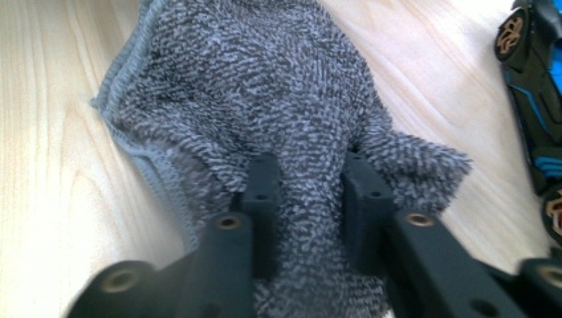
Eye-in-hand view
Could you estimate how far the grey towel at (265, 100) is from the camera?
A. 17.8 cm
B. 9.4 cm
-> B
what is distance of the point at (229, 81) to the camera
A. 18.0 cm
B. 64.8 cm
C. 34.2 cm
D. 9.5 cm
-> D
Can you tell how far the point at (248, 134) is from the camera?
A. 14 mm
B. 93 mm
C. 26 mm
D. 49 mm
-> B
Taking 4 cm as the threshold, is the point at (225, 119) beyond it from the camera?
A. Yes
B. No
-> A
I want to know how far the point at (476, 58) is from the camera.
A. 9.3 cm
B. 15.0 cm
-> B
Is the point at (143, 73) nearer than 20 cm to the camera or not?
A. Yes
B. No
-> A
